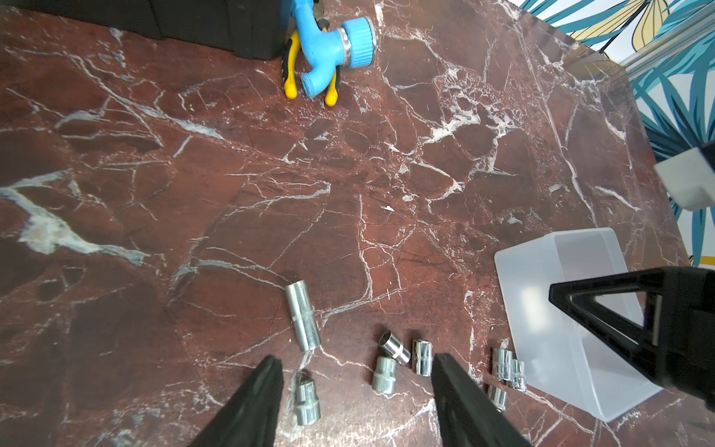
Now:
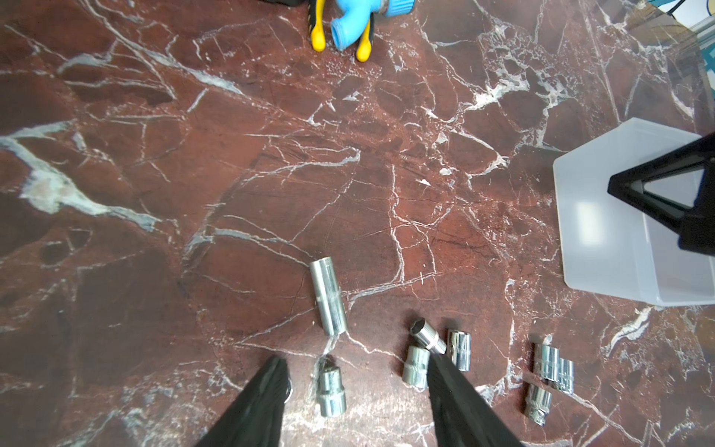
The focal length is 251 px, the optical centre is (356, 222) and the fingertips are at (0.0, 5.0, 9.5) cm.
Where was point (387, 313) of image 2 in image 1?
[357, 328]
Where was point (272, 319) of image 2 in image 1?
[252, 339]
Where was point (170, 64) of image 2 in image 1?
[158, 115]
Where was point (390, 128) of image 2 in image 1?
[357, 162]
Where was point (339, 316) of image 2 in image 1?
[313, 333]
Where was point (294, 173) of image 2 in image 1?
[271, 207]
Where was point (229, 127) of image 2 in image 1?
[211, 169]
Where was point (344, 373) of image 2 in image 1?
[318, 385]
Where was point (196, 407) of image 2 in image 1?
[182, 425]
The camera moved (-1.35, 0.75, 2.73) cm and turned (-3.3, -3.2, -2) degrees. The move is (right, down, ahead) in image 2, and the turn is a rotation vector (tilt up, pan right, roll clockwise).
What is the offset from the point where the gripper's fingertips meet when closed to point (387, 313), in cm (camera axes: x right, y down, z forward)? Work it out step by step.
Match in image 1: (357, 328)
Lens distortion: small
Without the rotation = (357, 328) rotated by (3.3, 3.2, 2) degrees = (367, 312)
Shift in x = 367 - 387 = -20 px
Pixels from centre = 367 - 356 = 11 px
Depth = (focal length * move right - pixels from centre * move ahead) / shift = (251 * (-1.35) - 11 * 2.73) / (-20) = (-338.85 - 30.03) / (-20) = -368.88 / (-20) = 18.4 cm
Right of the camera ~ 2.2 cm
Down from the camera ~ 6.3 cm
Offset = (right, down, depth) - fingertips = (2.2, 6.3, 18.4) - (0.0, 5.0, 9.5) = (2.2, 1.3, 8.9) cm
Between the fingers? no
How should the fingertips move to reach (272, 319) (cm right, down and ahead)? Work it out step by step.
Match in image 1: (252, 339)
Lens distortion: small
Without the rotation = (252, 339) rotated by (3.3, 3.2, 2) degrees = (267, 316)
Shift in x = 267 - 272 = -5 px, too small to triangulate
Estimated depth ~ 16.7 cm
Right of the camera ~ -5.6 cm
Down from the camera ~ 6.1 cm
Offset = (right, down, depth) - fingertips = (-5.6, 6.1, 16.7) - (0.0, 5.0, 9.5) = (-5.6, 1.1, 7.2) cm
Between the fingers? no
